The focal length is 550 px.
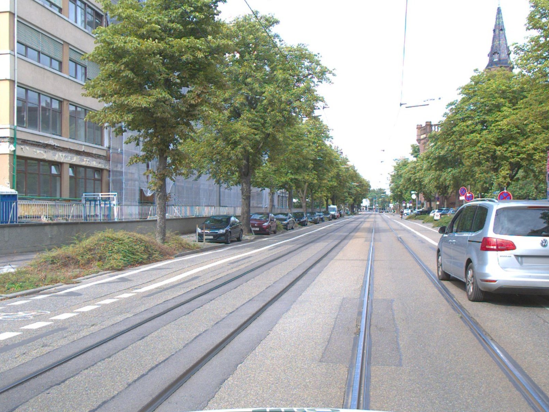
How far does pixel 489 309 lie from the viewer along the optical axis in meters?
8.51

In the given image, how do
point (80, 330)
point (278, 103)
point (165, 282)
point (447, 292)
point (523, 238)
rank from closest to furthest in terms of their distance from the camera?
1. point (80, 330)
2. point (523, 238)
3. point (447, 292)
4. point (165, 282)
5. point (278, 103)

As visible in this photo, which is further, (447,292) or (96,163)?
(96,163)

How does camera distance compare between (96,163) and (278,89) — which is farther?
(96,163)

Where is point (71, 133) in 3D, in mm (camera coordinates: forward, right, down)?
(41636, -15358, -5224)

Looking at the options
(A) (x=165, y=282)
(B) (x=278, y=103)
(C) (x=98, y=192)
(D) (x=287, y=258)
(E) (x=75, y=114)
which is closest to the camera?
(A) (x=165, y=282)

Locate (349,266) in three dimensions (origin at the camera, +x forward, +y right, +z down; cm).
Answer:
(1525, 204, 157)

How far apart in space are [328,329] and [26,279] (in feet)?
28.1

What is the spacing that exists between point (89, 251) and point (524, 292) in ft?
39.4

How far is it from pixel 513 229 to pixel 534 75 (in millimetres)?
13742

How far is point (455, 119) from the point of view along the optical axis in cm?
3862

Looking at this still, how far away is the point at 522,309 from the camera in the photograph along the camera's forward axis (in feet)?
28.3

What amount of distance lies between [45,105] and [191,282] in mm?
34976

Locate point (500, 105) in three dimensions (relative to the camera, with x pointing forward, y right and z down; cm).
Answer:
(3702, 1499, -633)

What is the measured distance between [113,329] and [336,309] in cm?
331

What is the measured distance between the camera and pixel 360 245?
24452 millimetres

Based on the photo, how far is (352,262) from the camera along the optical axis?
1636 centimetres

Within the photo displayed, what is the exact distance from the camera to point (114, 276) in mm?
14273

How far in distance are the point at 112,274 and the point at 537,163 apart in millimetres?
29691

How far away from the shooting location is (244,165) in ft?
112

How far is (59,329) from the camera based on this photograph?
7.51 meters

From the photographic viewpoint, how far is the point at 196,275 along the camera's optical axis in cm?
1351
